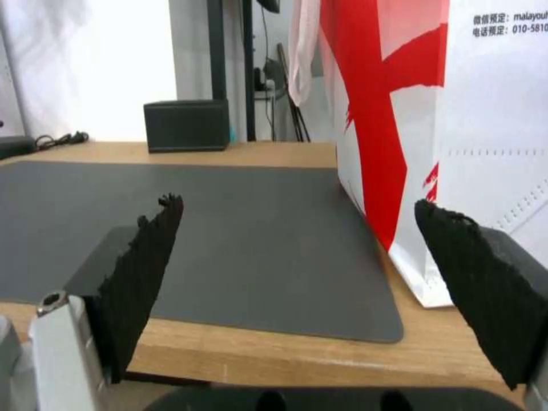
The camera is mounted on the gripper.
Prompt: checking depth order, the black tissue box at pixel (185, 127) or point (261, 90) nearer the camera?
Response: The black tissue box at pixel (185, 127)

Prompt: farther from camera: point (112, 65) or point (176, 375)?
Response: Point (112, 65)

Prompt: I wonder if point (161, 85) is further away from the camera than point (366, 16). (yes/no)
Response: Yes

